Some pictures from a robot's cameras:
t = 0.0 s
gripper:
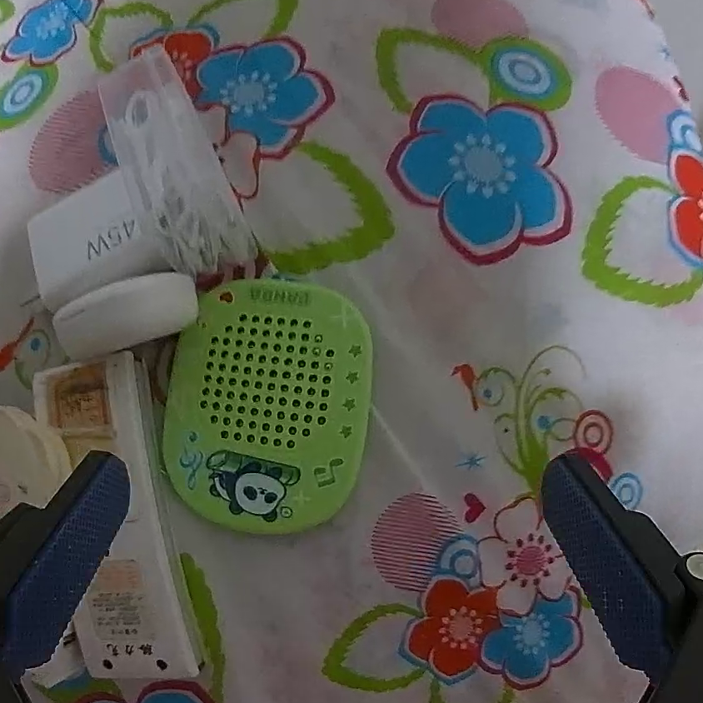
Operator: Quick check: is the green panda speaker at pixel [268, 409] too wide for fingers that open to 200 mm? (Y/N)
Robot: N
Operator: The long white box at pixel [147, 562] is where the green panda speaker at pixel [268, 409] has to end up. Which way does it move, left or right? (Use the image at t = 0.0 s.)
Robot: left
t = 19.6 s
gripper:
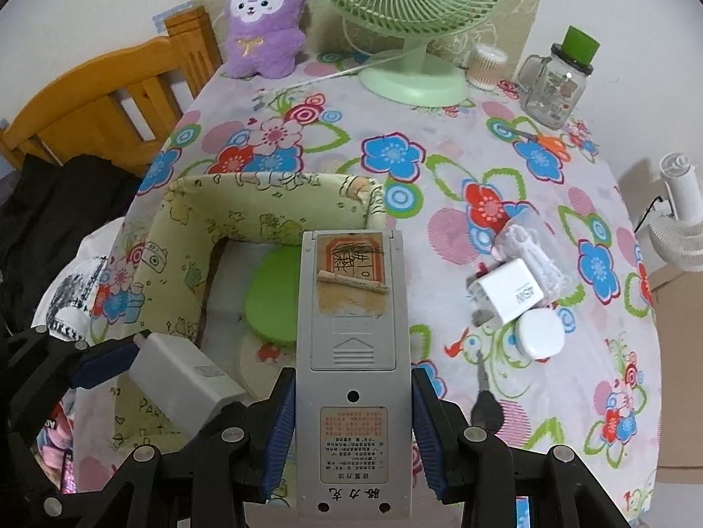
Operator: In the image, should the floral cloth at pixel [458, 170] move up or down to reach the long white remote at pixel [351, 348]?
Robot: down
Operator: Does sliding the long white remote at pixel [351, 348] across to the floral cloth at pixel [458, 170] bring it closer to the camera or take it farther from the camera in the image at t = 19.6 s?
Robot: farther
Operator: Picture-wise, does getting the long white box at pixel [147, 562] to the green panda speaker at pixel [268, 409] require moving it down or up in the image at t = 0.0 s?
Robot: up
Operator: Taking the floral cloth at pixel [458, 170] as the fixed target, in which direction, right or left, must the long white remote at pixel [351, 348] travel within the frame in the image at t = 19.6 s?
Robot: right
